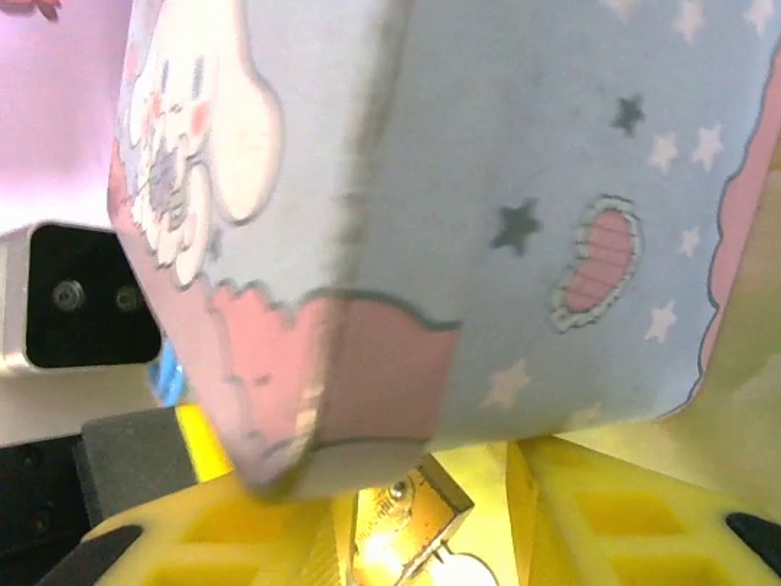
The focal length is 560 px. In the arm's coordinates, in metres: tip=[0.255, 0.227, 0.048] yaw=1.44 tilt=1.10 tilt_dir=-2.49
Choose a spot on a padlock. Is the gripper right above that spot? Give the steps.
Padlock: at (409, 523)
Spot straight below the gripper: (579, 443)
Gap right in the image ≈ -0.021 m
Gap up in the image ≈ -0.015 m
Image right, in the arm's axes = (cos(yaw), sin(yaw)) = (cos(1.44), sin(1.44)) = (0.130, 0.991)
Image up, in the arm's axes = (-sin(yaw), cos(yaw)) = (-0.991, 0.130)
Move = gap right * image right + gap up * image up = -0.021 * (0.130, 0.991) + (-0.015) * (-0.991, 0.130) = (0.012, -0.023) m
Target = tip + move = (0.255, 0.227) + (0.012, -0.023) = (0.267, 0.204) m
Length of the move = sqrt(0.012^2 + (-0.023)^2) = 0.026 m
Lined up (within 0.02 m)? 0.026 >= 0.02, so no
